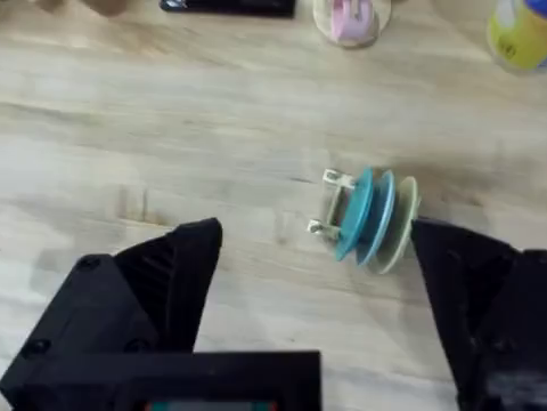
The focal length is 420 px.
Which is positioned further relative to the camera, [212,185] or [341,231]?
[212,185]

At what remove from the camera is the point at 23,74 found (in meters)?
0.640

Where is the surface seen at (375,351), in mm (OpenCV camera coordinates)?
(132, 188, 531)

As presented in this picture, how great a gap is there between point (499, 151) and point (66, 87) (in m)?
0.600

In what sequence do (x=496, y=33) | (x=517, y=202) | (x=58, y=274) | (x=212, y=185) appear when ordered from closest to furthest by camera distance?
1. (x=496, y=33)
2. (x=517, y=202)
3. (x=212, y=185)
4. (x=58, y=274)

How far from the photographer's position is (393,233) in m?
0.441

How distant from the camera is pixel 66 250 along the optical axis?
24.67 inches

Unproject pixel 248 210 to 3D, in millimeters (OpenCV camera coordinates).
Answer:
(-32, 7, 568)

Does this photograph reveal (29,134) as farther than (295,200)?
Yes

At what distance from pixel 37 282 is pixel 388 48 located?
58.9 centimetres

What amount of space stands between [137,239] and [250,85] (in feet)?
0.867

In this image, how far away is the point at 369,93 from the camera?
0.532m

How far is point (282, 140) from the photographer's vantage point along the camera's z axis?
557 millimetres

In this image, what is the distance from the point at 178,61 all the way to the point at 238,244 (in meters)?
0.267

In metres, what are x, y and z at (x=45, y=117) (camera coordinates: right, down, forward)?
(-0.327, -0.128, 0.633)

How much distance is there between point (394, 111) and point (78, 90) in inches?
17.56

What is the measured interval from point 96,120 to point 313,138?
0.312 metres

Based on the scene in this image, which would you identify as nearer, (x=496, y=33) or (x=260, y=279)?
(x=496, y=33)

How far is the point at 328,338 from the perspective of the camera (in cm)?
54.4

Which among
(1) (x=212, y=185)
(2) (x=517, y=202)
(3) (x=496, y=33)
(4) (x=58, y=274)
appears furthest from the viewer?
(4) (x=58, y=274)

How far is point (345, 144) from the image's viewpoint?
53.9 cm

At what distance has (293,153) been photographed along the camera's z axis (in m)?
0.554

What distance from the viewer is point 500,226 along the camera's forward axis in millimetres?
497
